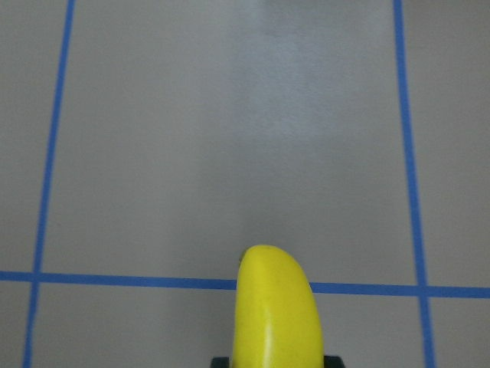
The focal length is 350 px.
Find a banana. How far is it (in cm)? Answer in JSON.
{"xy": [278, 327], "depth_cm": 14.2}
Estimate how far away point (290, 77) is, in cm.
39.9
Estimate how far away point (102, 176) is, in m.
0.399
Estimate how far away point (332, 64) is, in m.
0.397
